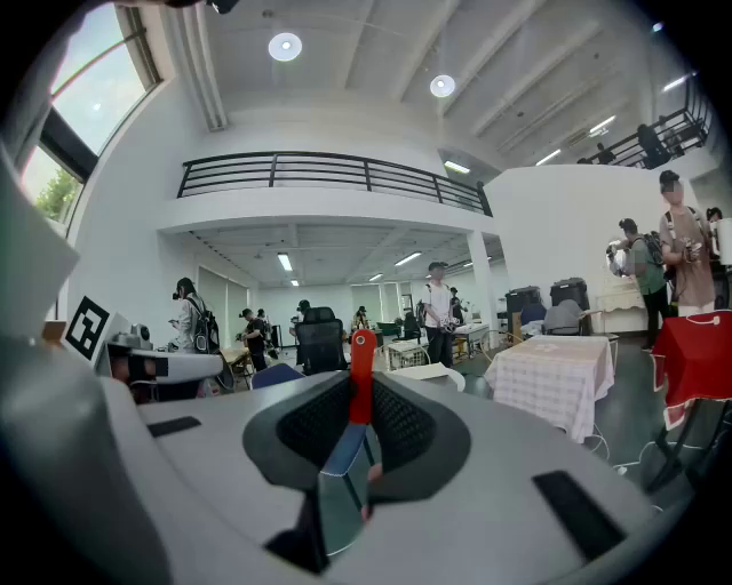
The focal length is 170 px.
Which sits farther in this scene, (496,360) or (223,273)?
(223,273)

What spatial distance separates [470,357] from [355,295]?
4.267m

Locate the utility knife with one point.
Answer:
(361, 357)

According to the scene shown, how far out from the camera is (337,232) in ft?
10.907

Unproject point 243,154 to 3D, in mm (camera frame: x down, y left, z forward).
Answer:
(-2185, 1978, 2045)

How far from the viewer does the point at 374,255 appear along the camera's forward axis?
4.684 metres

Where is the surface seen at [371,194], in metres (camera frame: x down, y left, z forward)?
(-1.412, -0.110, 2.418)

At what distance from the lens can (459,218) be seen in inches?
116.21

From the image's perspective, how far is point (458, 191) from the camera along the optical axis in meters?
3.460

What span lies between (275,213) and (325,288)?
4.147 meters

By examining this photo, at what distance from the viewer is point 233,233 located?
264.6 cm

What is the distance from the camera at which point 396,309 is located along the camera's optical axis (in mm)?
6368

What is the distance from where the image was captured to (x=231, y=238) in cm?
278.0

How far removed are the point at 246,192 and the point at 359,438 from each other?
2.843 m

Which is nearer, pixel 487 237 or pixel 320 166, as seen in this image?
pixel 320 166

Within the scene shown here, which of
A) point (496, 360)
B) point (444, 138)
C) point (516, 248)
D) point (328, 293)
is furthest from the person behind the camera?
point (328, 293)

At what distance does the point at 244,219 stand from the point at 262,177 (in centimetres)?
85.3

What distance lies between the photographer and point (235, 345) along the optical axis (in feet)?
14.594
